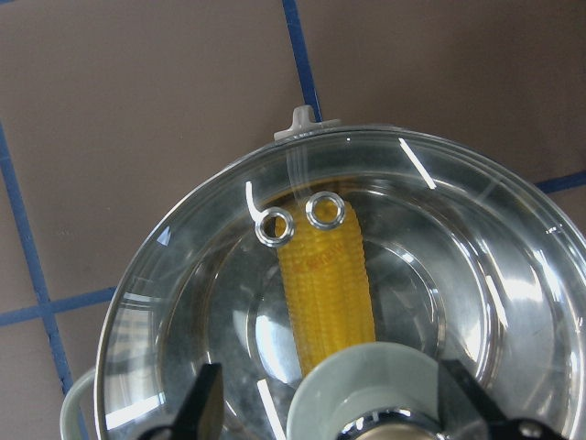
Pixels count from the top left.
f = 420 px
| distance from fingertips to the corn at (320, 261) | 0.086 meters |
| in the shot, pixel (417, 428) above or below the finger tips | Below |
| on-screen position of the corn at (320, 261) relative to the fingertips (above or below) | Above |
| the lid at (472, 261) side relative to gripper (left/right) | Right |
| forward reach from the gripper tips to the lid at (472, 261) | 0.101 meters |
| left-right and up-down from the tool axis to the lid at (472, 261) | 0.096 meters right, 0.024 meters up |
